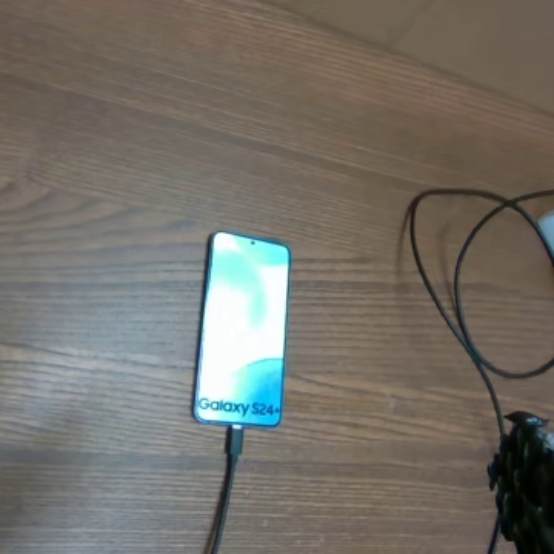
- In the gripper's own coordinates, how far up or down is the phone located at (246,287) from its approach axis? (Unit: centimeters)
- 12 centimeters down
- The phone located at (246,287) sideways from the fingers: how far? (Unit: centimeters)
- 2 centimeters right
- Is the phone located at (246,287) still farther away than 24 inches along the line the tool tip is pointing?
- no
